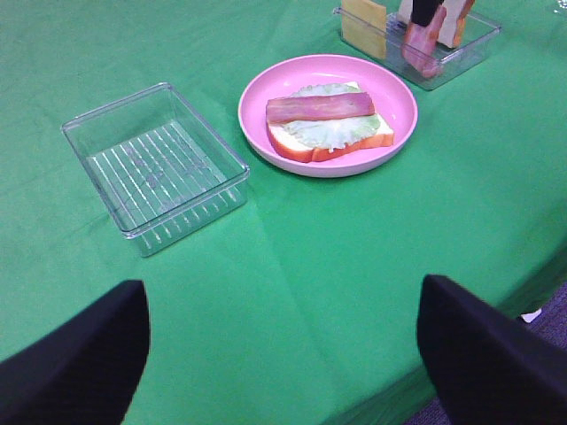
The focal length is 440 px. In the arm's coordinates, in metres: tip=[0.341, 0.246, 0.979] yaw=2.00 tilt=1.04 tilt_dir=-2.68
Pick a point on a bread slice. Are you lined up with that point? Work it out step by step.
Bread slice: at (286, 143)
Where the gripper would land if lowered vertically: below the picture
Offset right in the picture ≈ 0.000 m
Offset up in the picture ≈ 0.299 m
Picture right, in the arm's axes = (cos(yaw), sin(yaw)) = (cos(2.00), sin(2.00)) = (-0.416, 0.909)
Picture up, in the arm's axes = (-sin(yaw), cos(yaw)) = (-0.909, -0.416)
Move = offset right × picture right + offset up × picture up = 0.000 × (-0.416, 0.909) + 0.299 × (-0.909, -0.416) = (-0.272, -0.124) m
Goal = tip + move = (0.341, 0.246) + (-0.272, -0.124) = (0.069, 0.122) m
Length of the move = √((-0.272)² + (-0.124)²) = 0.299 m
Lined up (within 0.02 m)? 0.299 ≥ 0.02, so no
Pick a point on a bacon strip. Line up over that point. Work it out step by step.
Bacon strip: at (335, 106)
Where the gripper would land if lowered vertically: below the picture
Offset right in the picture ≈ 0.058 m
Offset up in the picture ≈ 0.351 m
Picture right, in the arm's axes = (cos(yaw), sin(yaw)) = (cos(2.00), sin(2.00)) = (-0.416, 0.909)
Picture up, in the arm's axes = (-sin(yaw), cos(yaw)) = (-0.909, -0.416)
Move = offset right × picture right + offset up × picture up = 0.058 × (-0.416, 0.909) + 0.351 × (-0.909, -0.416) = (-0.343, -0.093) m
Goal = tip + move = (0.341, 0.246) + (-0.343, -0.093) = (-0.002, 0.153) m
Length of the move = √((-0.343)² + (-0.093)²) = 0.355 m
Already lined up (within 0.02 m)? 0.355 ≥ 0.02, so no
